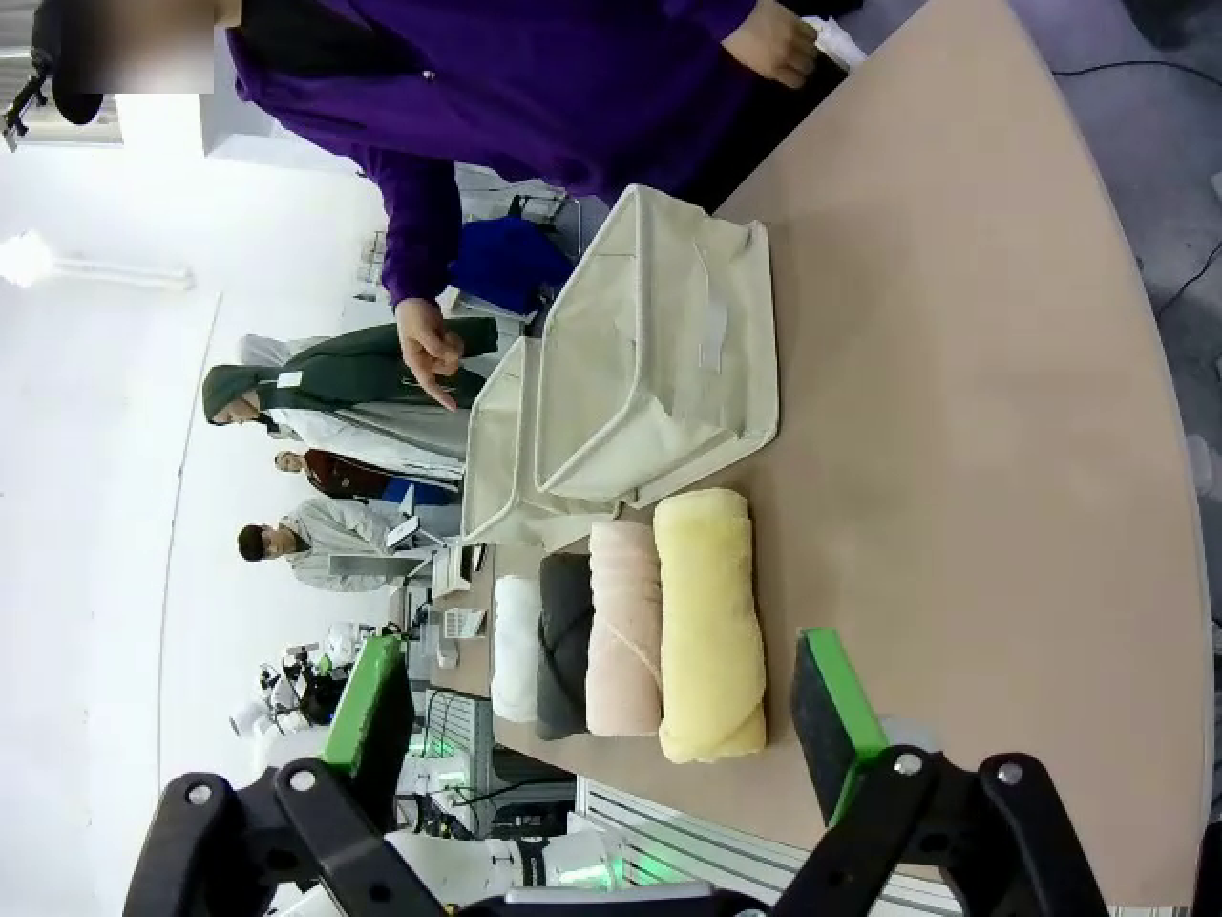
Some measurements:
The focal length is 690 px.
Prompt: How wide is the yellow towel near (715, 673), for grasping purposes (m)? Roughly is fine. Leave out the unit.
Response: 0.07

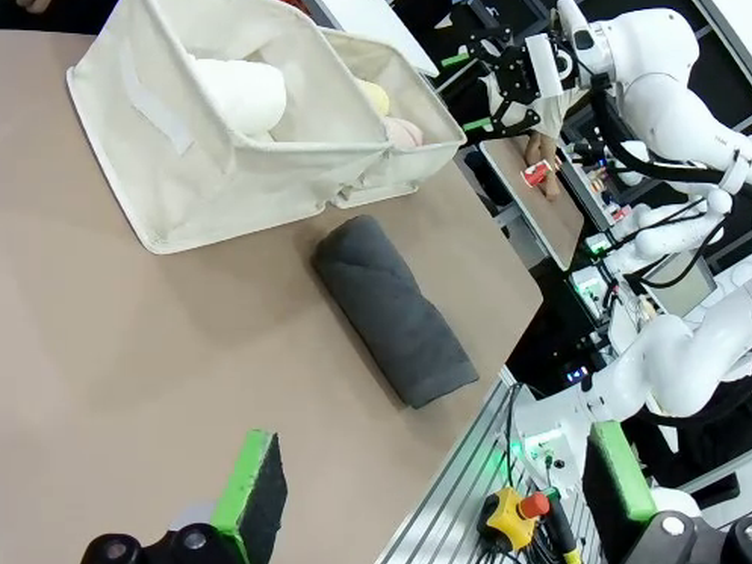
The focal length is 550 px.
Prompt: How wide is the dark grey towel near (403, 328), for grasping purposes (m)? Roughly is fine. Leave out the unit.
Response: 0.08

